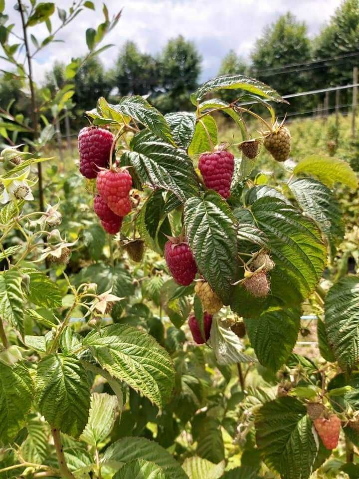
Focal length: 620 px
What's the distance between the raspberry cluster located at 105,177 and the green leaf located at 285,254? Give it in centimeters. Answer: 10.1 centimeters
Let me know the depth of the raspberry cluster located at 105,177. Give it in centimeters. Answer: 31.1 centimeters
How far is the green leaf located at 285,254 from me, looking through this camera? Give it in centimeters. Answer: 32.3 centimeters
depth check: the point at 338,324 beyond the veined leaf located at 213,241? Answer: yes
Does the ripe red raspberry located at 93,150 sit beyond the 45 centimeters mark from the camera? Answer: no
